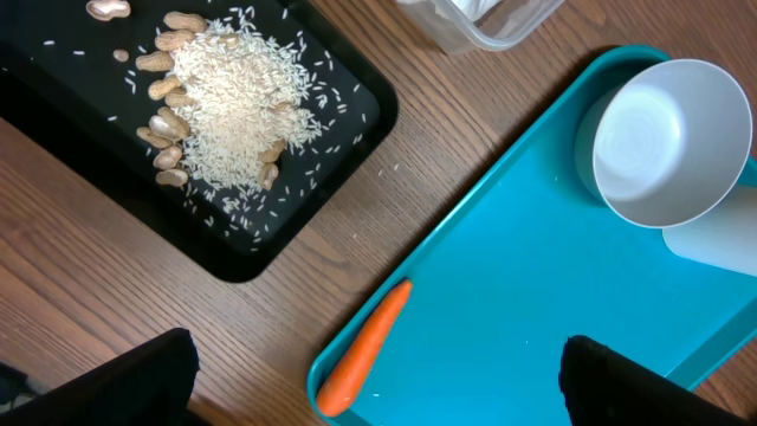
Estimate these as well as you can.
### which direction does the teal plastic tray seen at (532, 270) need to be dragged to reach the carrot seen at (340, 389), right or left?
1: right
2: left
2

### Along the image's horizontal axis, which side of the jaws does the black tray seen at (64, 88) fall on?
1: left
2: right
1

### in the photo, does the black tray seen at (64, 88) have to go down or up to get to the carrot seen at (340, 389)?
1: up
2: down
2

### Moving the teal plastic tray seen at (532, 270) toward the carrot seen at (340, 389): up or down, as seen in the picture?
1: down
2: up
1

